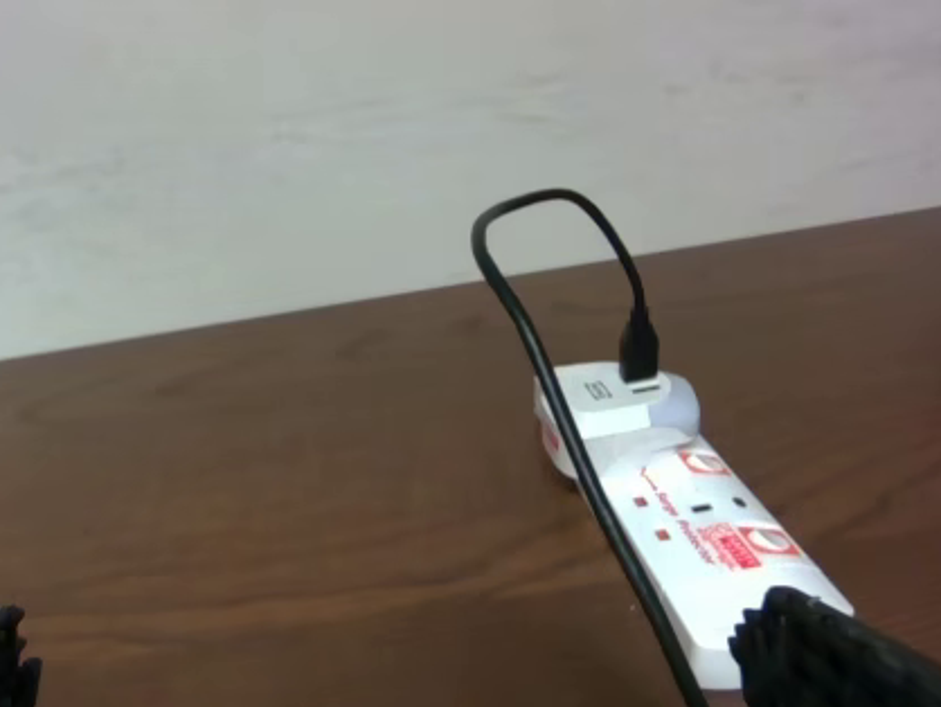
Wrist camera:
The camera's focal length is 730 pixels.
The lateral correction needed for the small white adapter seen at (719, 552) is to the right.
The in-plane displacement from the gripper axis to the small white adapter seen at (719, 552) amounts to 14.0 cm to the right and 10.4 cm down.
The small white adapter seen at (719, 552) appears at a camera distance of 28.9 cm.
